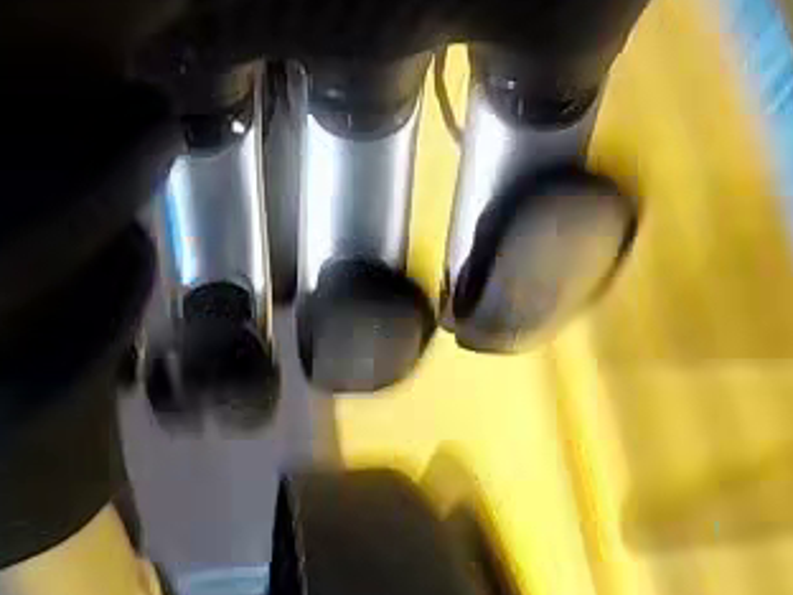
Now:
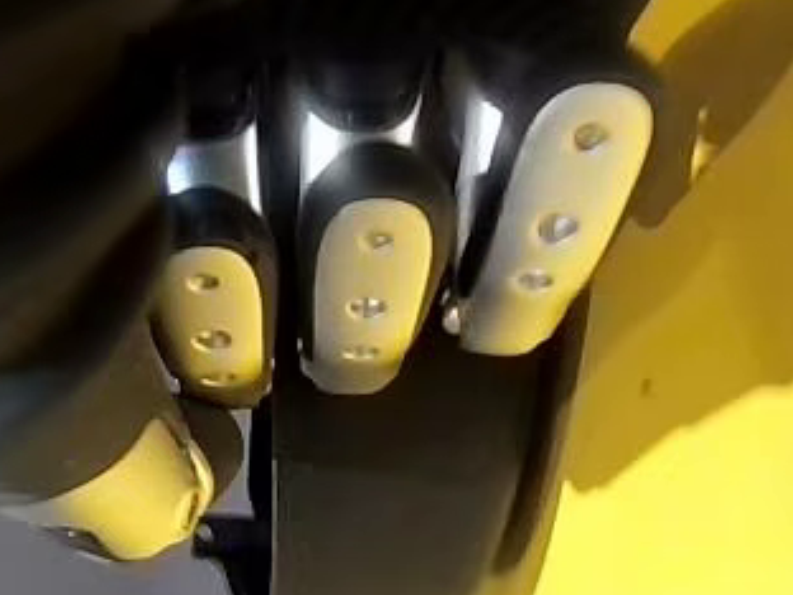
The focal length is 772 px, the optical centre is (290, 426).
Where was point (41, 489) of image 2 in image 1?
on the gripper
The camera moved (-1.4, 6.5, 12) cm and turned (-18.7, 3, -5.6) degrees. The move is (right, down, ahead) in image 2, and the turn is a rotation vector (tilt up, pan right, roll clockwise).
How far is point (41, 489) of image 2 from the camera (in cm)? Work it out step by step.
Match in image 1: it moves with the camera, so can't triangulate
Depth ≈ 9.7 cm
